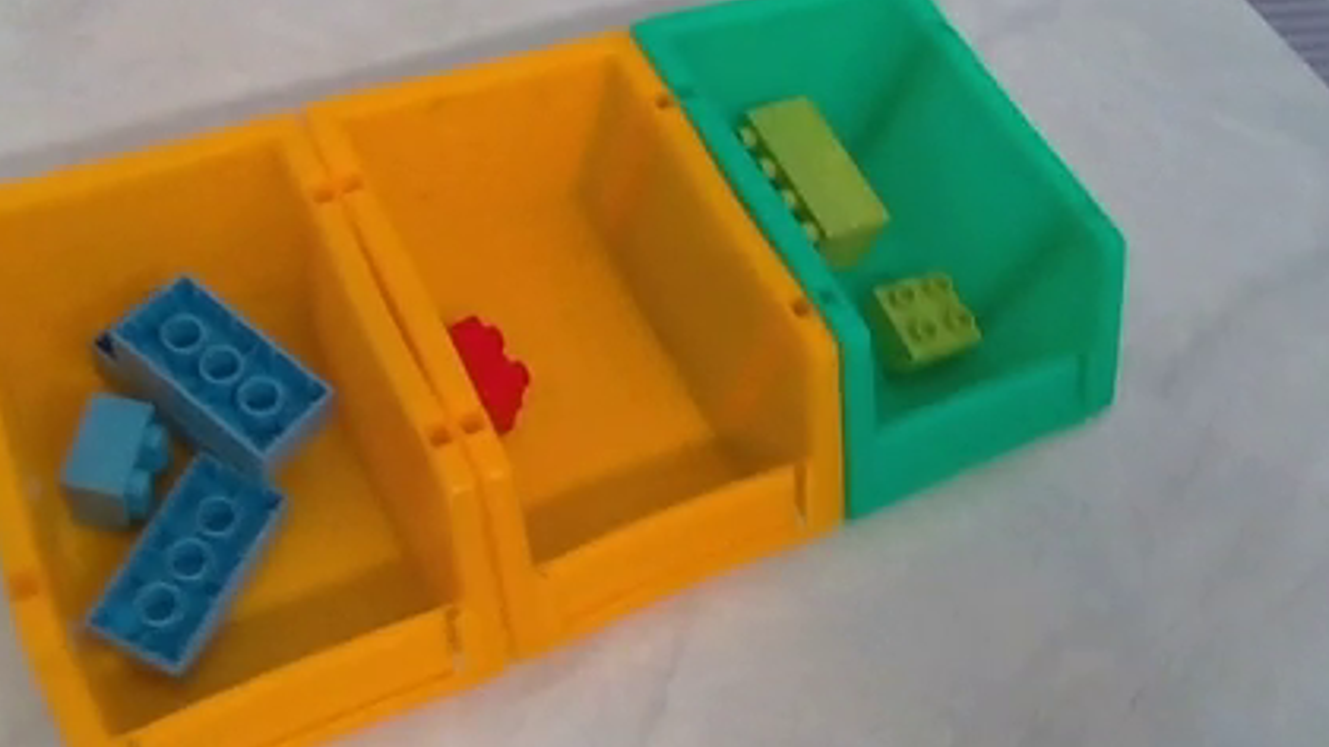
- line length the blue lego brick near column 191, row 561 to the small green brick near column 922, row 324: 274 millimeters
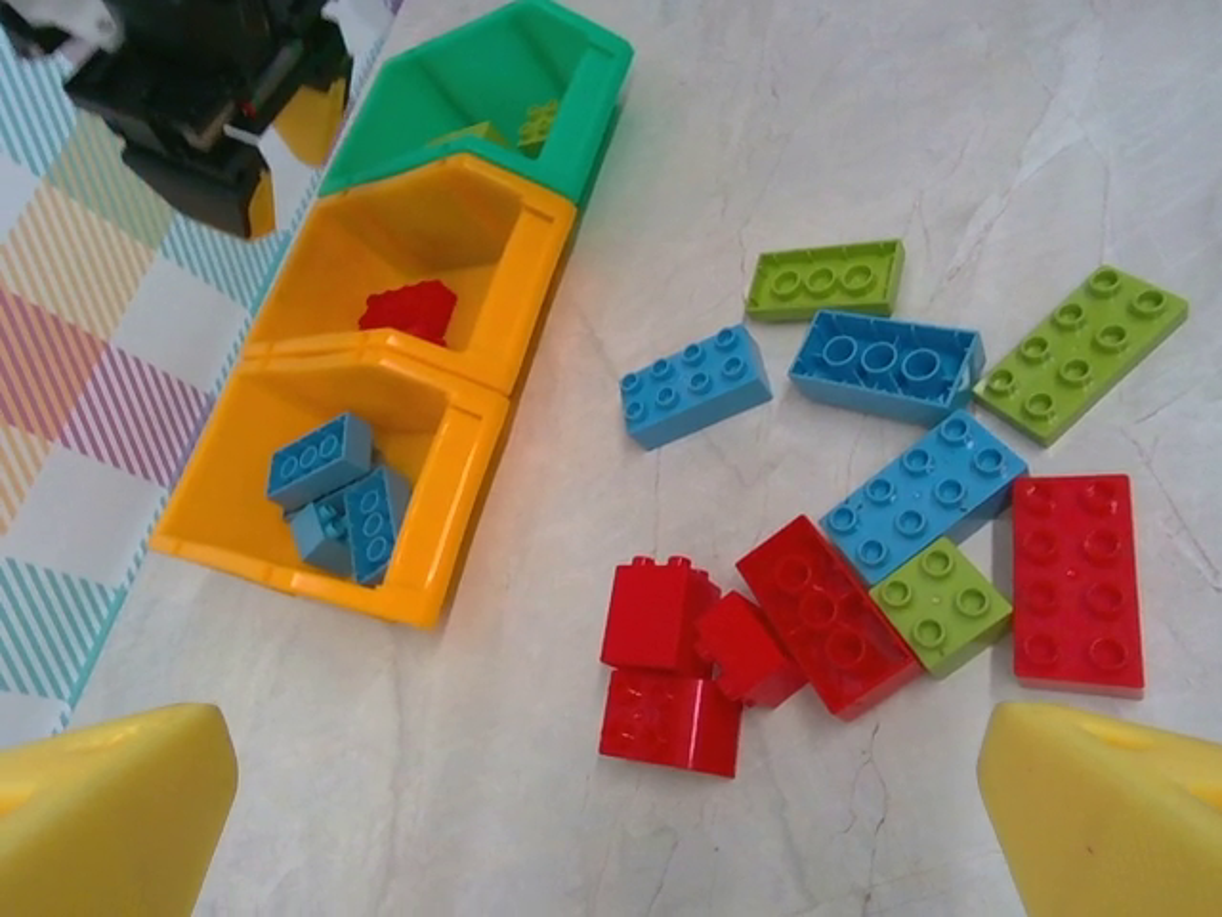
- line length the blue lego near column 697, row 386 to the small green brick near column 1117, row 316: 152 millimeters
